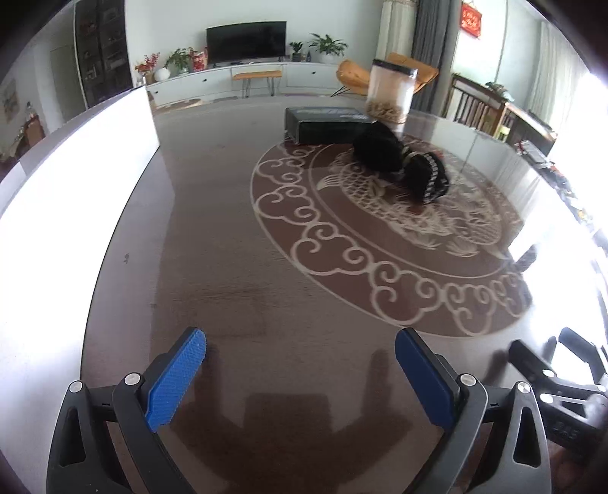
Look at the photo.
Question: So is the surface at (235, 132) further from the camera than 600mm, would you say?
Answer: no

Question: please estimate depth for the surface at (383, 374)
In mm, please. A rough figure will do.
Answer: roughly 117mm

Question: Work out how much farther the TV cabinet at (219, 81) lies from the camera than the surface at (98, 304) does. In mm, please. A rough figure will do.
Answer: roughly 1774mm

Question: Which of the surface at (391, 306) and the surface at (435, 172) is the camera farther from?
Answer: the surface at (435, 172)

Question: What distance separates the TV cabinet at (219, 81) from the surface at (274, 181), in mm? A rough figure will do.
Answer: roughly 2705mm

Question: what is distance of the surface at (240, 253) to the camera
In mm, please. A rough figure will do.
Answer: roughly 163mm

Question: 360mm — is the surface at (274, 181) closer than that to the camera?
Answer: yes

